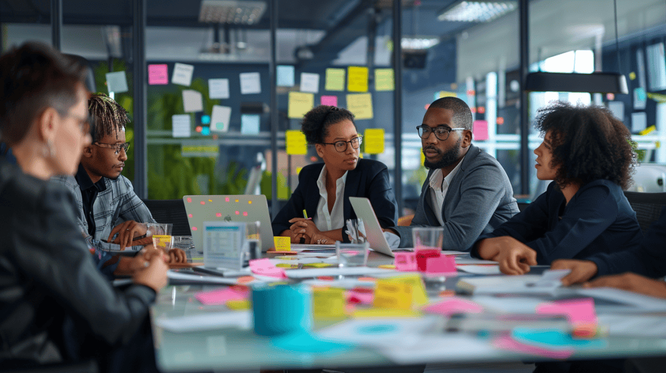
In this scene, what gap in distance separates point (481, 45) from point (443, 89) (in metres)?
0.59

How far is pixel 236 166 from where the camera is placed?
5035 millimetres

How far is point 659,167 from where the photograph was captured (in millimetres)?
4016

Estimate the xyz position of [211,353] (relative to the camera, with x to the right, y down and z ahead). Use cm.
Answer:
(-19, 26, 83)

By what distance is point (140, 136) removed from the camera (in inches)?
190

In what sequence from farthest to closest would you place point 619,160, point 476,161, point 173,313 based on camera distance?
point 476,161 → point 619,160 → point 173,313

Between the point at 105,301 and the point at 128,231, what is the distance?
127 centimetres

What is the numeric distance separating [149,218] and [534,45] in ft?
14.1

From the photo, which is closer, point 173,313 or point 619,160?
point 173,313

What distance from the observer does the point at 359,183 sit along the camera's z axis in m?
2.86

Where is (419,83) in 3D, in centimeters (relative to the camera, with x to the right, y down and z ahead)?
(83, -99, 522)

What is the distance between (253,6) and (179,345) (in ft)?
15.1

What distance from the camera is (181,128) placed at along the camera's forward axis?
4961 mm

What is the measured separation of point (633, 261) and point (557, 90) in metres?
2.67

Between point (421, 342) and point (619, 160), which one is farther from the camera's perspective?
point (619, 160)

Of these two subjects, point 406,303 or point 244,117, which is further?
point 244,117

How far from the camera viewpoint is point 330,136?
2.97m

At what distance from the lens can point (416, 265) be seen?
162cm

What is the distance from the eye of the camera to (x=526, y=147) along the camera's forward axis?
17.4 ft

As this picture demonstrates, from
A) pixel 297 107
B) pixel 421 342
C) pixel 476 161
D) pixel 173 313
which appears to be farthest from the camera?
pixel 297 107

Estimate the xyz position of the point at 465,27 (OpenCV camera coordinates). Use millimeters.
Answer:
(1314, -1579, 5422)

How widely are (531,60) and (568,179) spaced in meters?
3.80

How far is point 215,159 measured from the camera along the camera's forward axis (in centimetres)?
501
